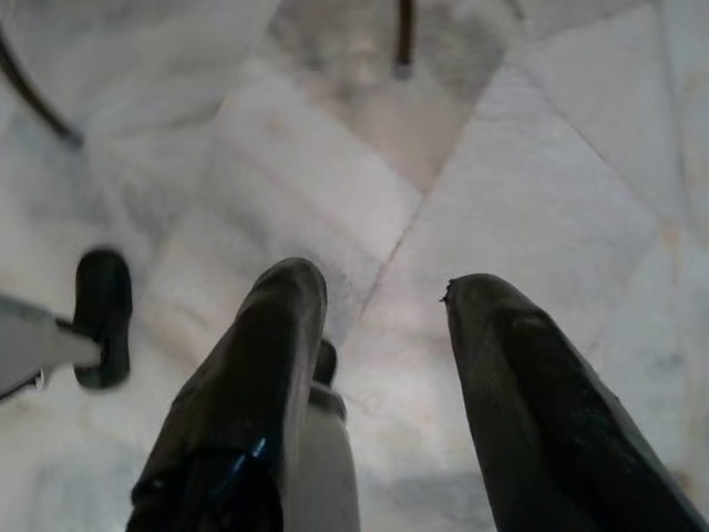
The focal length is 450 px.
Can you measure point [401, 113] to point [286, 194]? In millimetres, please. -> About 194 millimetres, straight-line.
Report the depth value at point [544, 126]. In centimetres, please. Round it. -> That's 61 centimetres.
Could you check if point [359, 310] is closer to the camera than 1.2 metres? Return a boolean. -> true
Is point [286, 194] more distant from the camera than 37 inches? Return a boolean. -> false
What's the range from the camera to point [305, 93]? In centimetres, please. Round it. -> That's 61 centimetres.
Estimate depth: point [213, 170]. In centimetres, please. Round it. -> 61 centimetres or so.
